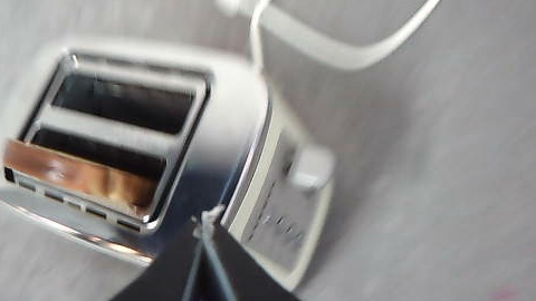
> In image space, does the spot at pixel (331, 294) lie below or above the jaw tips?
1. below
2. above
1
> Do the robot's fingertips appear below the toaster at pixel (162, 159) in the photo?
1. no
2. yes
2
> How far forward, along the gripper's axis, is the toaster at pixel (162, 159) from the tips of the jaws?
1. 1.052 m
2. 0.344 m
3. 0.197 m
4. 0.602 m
3
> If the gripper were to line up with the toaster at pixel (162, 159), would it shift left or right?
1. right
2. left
2
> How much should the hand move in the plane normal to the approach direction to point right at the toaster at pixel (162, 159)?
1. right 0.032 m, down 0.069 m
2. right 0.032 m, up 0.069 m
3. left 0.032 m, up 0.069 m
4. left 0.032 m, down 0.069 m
4
